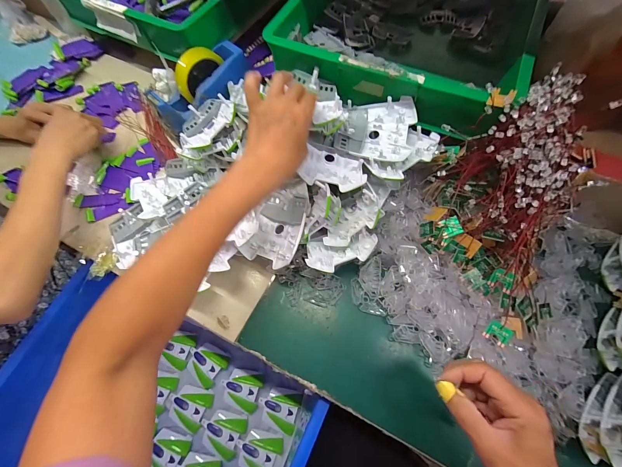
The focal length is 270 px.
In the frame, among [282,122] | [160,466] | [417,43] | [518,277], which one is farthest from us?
[160,466]

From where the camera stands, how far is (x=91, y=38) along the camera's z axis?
24.84 inches

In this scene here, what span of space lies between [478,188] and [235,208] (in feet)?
1.094

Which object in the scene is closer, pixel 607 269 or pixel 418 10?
pixel 607 269

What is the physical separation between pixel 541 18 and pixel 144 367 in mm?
662

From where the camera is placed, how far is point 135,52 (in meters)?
0.636

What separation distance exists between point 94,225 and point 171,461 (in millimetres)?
576

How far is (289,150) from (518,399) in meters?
0.312

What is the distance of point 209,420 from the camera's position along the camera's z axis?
0.664m

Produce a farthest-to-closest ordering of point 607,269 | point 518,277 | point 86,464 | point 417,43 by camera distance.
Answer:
point 417,43
point 607,269
point 518,277
point 86,464

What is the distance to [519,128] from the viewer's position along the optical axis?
1.003 feet

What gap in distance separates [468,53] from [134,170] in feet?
2.093

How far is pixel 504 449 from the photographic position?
221mm

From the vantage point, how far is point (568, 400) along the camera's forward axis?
1.064 ft

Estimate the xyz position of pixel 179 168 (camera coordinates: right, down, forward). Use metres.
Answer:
(-0.228, -0.113, 0.468)

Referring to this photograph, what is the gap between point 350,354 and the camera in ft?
1.423

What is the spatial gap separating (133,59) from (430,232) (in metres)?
0.763

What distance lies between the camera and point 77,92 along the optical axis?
0.582 meters

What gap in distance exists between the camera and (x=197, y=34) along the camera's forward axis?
1.615 feet

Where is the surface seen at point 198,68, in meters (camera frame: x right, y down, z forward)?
(-0.202, -0.296, 0.485)

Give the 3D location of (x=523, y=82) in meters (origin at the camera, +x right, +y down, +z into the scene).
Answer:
(0.271, -0.193, 0.343)

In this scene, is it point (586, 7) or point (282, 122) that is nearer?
point (282, 122)
